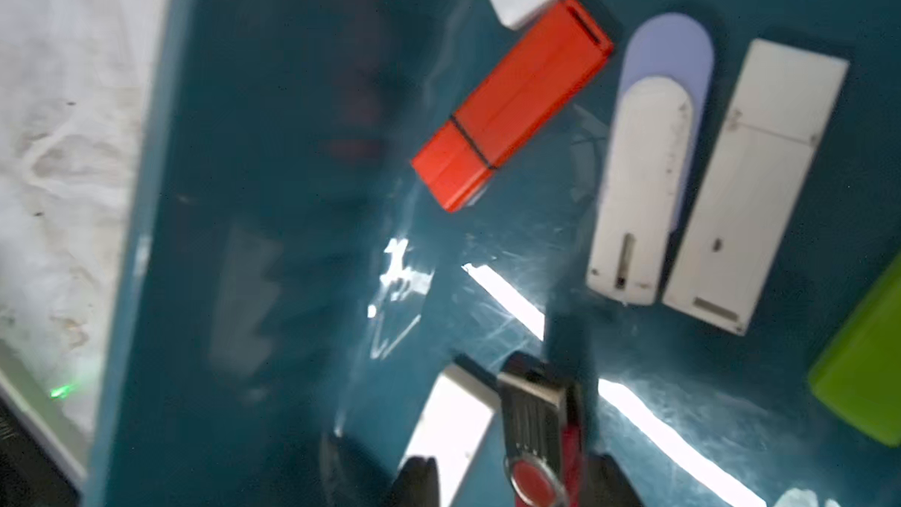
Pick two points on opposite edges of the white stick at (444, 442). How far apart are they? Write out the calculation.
Actual size ≈ 1.9 cm
Endpoints: (414, 428), (474, 456)
Apparent size = √((474 − 414)² + (456 − 428)²) = 66 px
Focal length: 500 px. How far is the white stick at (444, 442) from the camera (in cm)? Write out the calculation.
Distance from the camera = focal length × actual size ÷ apparent size = 500 × 1.9 ÷ 66 = 14.4 cm
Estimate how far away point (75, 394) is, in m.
0.211
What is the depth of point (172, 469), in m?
0.115
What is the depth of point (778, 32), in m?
0.103
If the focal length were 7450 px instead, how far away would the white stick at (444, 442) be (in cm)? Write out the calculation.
Distance from the camera = focal length × actual size ÷ apparent size = 7450 × 1.9 ÷ 66 = 214.5 cm
